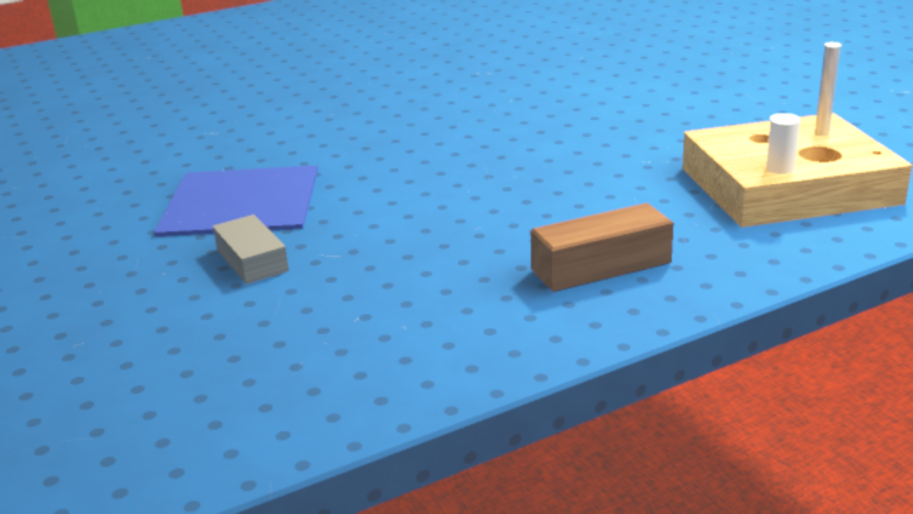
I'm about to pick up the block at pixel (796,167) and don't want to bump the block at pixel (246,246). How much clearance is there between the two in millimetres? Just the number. 287
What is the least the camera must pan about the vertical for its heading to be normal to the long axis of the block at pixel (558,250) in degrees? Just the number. 21
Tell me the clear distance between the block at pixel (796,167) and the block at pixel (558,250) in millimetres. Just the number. 65
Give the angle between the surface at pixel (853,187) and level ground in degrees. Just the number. 90
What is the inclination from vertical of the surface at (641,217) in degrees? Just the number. 90
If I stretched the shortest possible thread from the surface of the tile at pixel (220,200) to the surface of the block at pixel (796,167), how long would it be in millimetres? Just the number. 267
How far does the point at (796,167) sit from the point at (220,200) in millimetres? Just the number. 392
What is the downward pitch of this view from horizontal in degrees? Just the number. 28
